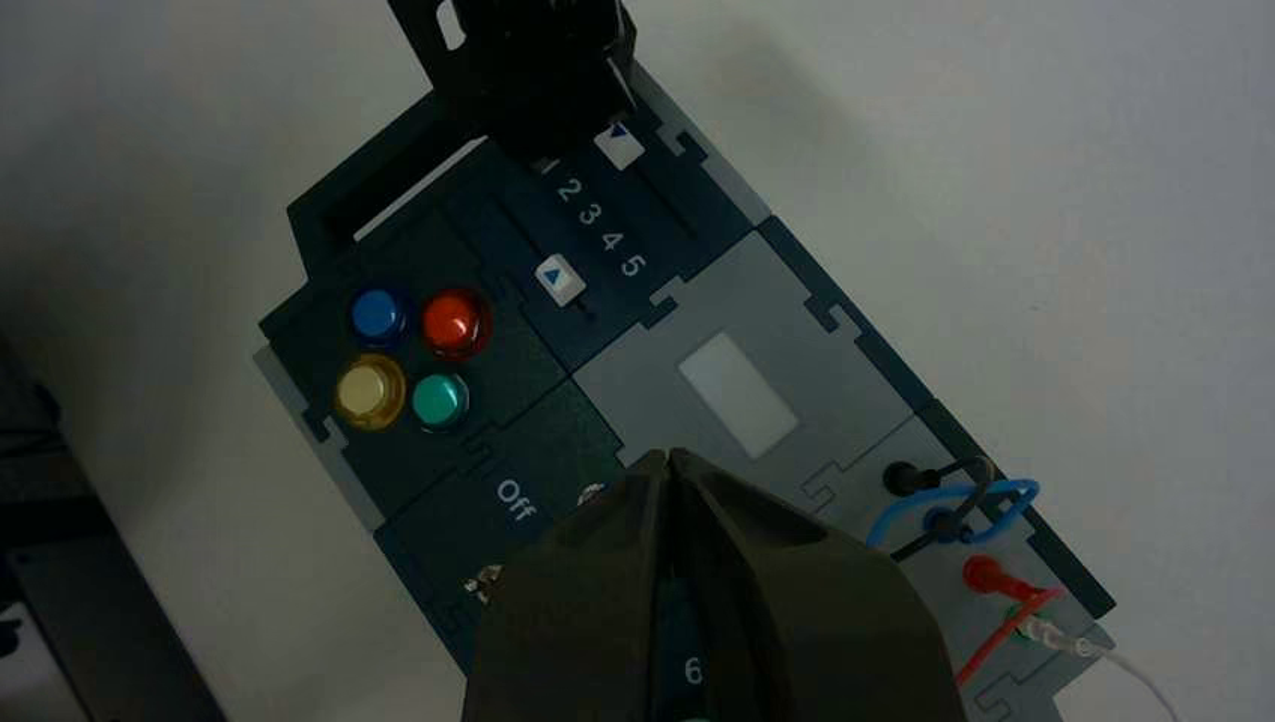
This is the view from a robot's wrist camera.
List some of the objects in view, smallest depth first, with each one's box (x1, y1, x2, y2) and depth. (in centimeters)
1. black plastic part: [389, 0, 636, 164], 15.3 cm
2. white cable: [1018, 617, 1185, 722], 23.1 cm
3. black plastic part: [883, 460, 941, 496], 24.6 cm
4. green push button: [412, 375, 469, 430], 26.5 cm
5. red push button: [422, 289, 492, 359], 26.9 cm
6. dark modular task board: [257, 68, 1114, 720], 27.0 cm
7. yellow push button: [335, 353, 406, 430], 27.1 cm
8. blue push button: [350, 289, 406, 344], 27.5 cm

